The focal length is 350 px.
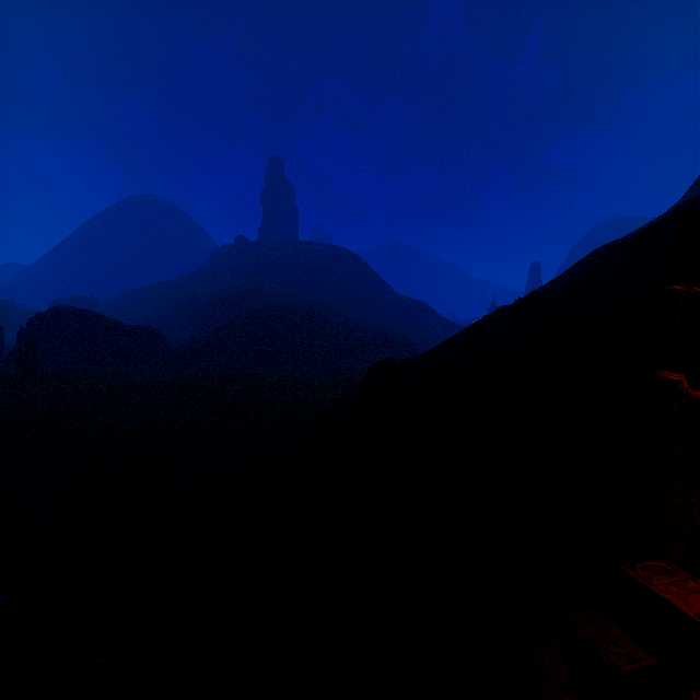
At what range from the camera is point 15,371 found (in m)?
24.7

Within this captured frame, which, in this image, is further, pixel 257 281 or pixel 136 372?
pixel 257 281

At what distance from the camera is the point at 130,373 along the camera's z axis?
2480 cm

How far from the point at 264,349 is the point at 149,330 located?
10571mm

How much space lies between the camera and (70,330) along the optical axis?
29656 millimetres

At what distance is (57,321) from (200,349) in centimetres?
1161

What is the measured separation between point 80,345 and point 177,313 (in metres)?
26.2

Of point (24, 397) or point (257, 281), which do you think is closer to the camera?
point (24, 397)

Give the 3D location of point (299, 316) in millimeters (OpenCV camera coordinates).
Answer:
(-6339, -4158, 43625)

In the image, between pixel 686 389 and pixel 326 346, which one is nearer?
pixel 686 389

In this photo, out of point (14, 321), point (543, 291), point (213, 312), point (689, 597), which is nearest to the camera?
point (689, 597)

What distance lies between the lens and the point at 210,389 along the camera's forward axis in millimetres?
19828

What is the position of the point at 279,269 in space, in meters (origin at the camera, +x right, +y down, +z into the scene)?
(-13.79, -15.72, 68.44)

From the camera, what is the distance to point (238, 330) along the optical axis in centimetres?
3738

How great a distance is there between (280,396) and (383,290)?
6127 cm

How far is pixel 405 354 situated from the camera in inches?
1783

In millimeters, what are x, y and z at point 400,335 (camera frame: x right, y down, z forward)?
(6884, -1999, 47375)

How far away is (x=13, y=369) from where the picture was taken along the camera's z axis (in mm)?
25656

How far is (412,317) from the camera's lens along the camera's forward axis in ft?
216

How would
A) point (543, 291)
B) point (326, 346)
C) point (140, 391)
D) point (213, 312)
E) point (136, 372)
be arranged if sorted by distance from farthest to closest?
point (213, 312) > point (326, 346) > point (136, 372) > point (140, 391) > point (543, 291)

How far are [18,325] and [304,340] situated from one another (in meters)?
54.4

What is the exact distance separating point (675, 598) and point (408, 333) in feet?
174

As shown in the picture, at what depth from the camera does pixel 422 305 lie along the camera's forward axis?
73.2 m
